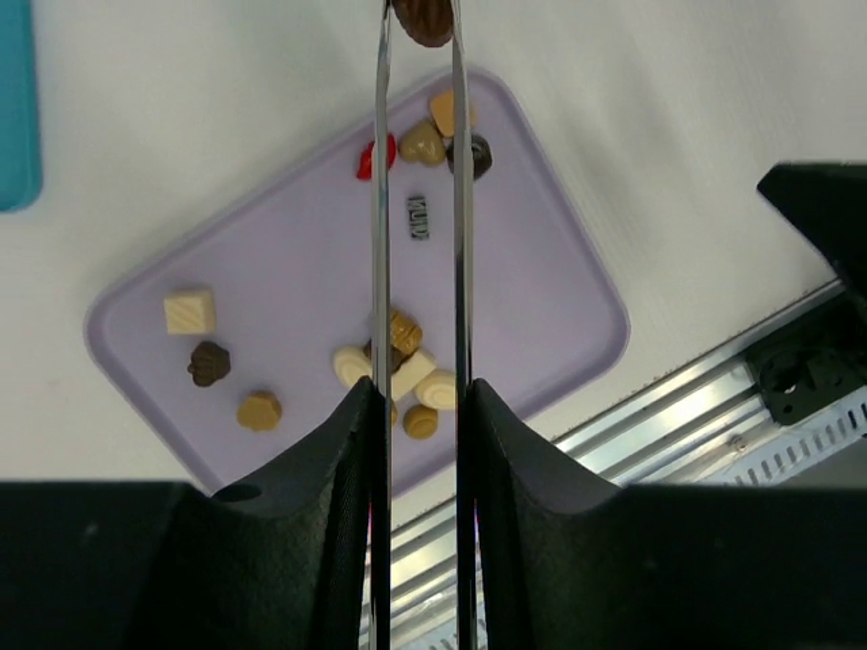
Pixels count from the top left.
In a frame centered on the teal lid seen at (25, 163) with image x pointing right, is the x coordinate of the dark brown oval chocolate seen at (482, 159) positive or negative?
=> Positive
Pushing the teal lid seen at (25, 163) from its left side in the image, would it travel toward the middle or the edge of the photo?
=> The middle
